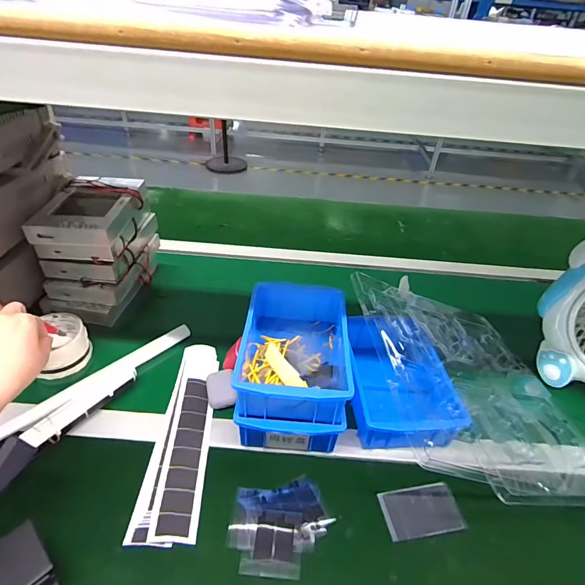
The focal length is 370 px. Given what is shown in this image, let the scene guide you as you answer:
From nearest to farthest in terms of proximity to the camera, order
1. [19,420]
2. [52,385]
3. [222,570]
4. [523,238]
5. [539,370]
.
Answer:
[222,570] → [19,420] → [52,385] → [539,370] → [523,238]

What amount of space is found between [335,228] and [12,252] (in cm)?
71.6

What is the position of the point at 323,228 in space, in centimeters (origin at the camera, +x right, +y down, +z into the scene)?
(8.6, -17.7, 101.9)

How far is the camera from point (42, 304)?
630 millimetres

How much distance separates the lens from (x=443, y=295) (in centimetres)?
77.9

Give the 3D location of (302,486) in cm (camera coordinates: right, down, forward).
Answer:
(1.2, 23.1, 44.1)

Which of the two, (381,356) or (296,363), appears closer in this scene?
(296,363)

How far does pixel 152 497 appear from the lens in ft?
1.347

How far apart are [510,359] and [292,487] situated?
1.406 feet

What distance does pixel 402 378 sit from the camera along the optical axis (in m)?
0.535

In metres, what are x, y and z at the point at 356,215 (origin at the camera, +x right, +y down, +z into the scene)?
(0.190, -0.229, 1.096)

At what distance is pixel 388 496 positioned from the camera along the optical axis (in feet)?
1.439

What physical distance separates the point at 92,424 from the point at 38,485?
81 mm

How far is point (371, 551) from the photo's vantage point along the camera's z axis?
395 mm

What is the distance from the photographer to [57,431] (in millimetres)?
449

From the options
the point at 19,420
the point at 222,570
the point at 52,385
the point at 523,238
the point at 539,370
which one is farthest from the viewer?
the point at 523,238

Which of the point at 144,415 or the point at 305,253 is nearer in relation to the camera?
the point at 144,415

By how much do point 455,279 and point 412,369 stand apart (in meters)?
0.320

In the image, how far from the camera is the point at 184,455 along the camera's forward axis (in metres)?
0.452

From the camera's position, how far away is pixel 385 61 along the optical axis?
24.4cm

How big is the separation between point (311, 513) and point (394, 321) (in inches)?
11.74

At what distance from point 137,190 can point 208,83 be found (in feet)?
1.504

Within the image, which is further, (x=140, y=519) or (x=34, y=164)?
(x=34, y=164)
